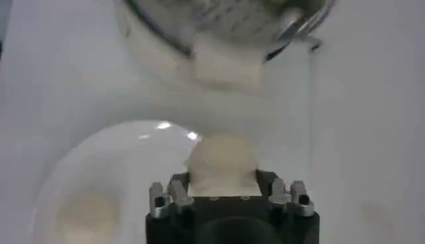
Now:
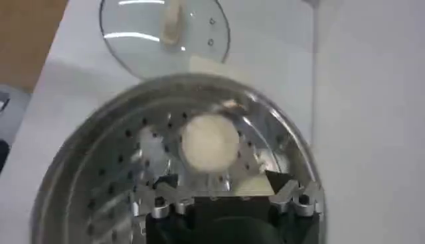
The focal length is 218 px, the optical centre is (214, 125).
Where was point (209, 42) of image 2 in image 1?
out of view
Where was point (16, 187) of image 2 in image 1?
out of view
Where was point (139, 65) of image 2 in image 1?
out of view
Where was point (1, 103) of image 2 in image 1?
out of view
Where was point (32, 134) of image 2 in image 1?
out of view
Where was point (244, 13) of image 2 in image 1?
out of view
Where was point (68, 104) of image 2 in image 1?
out of view
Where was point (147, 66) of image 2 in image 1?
out of view
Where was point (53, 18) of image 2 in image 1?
out of view
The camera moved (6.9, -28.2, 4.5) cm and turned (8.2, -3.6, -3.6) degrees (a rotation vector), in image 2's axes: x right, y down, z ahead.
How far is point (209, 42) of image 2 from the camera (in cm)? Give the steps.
Match in image 1: out of view, so can't triangulate
Estimated depth ≈ 50.8 cm
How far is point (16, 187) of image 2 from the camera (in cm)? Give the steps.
Match in image 1: out of view, so can't triangulate
Estimated depth ≈ 34.3 cm
